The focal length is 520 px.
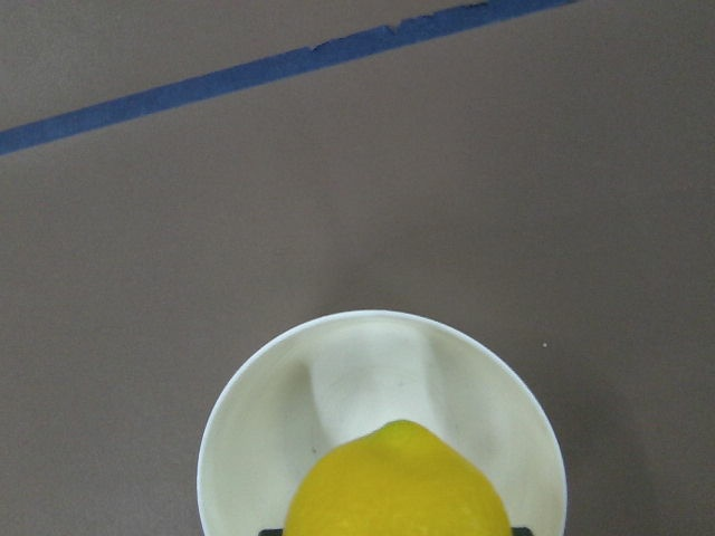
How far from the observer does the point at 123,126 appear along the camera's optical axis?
0.21m

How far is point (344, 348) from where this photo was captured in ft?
0.66

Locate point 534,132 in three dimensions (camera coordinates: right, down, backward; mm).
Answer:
(66, -52, -195)

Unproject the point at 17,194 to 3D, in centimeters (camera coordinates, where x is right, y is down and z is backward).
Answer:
(-14.7, -3.3, -22.4)

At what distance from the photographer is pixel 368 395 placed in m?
0.21

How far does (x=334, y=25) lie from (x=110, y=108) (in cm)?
9.9

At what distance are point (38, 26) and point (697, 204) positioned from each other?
271 millimetres

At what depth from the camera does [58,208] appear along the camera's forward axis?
222 millimetres

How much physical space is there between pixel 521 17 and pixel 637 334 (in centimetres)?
12.7

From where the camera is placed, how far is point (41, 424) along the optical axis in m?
0.23

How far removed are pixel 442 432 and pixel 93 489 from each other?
0.519 ft

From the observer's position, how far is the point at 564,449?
0.668 ft

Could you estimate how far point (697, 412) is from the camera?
196 mm

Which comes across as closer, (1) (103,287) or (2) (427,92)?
(2) (427,92)

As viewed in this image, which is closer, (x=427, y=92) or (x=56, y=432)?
(x=427, y=92)

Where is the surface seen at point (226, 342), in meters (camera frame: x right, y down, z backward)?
(-0.055, 0.030, -0.218)

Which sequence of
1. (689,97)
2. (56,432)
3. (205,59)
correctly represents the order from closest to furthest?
1. (689,97)
2. (205,59)
3. (56,432)

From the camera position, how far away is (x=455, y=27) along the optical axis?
19.5 cm

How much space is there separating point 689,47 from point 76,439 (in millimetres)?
294

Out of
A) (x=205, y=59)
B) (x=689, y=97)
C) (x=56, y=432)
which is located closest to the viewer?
(x=689, y=97)

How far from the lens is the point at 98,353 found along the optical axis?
22.6cm

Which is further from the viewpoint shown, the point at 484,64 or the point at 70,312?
the point at 70,312

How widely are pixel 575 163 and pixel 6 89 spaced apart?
23.6 cm
